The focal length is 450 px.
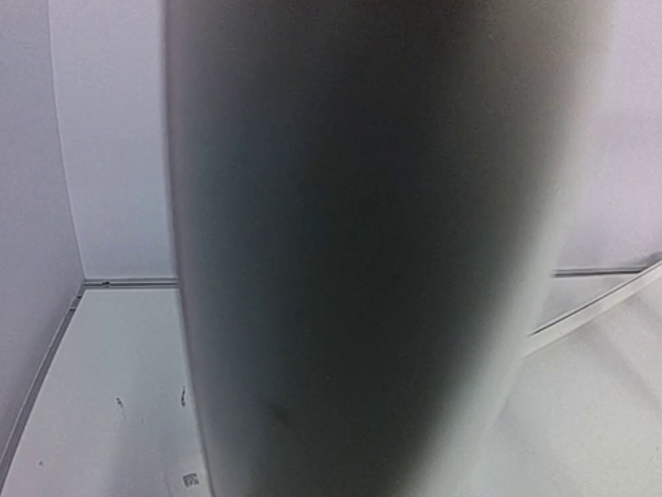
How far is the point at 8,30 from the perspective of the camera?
332 millimetres

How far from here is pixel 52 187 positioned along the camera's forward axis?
47.2 cm

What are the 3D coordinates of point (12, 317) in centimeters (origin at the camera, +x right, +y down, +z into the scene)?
(-31.4, 6.5, 36.9)

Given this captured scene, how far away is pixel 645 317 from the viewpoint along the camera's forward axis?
567 millimetres

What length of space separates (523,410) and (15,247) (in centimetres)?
53.8

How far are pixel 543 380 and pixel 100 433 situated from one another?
45.3cm

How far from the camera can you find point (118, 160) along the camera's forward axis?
516 mm

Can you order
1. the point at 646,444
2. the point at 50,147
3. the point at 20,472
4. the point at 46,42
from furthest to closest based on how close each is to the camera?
the point at 50,147
the point at 46,42
the point at 646,444
the point at 20,472

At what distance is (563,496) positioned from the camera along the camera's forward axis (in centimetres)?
31.8

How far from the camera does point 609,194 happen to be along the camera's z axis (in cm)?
66.1

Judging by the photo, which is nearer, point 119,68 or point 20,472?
point 20,472

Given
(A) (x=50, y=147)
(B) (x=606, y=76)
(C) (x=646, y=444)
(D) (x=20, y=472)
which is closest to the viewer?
(D) (x=20, y=472)

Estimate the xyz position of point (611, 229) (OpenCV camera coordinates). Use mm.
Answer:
(495, -38, 698)

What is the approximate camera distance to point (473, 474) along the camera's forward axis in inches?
13.47

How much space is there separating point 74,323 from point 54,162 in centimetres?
19.7

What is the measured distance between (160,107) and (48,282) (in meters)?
0.245

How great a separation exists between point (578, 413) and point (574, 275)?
32.6 centimetres

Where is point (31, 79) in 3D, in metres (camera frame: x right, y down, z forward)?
(-0.322, -0.187, 0.396)

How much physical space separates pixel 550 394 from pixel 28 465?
512 mm

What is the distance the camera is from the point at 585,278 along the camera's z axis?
25.69 inches

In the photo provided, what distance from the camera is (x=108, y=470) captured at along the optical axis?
31.4 centimetres

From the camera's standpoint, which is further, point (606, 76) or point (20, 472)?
point (606, 76)

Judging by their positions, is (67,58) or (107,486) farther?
(67,58)
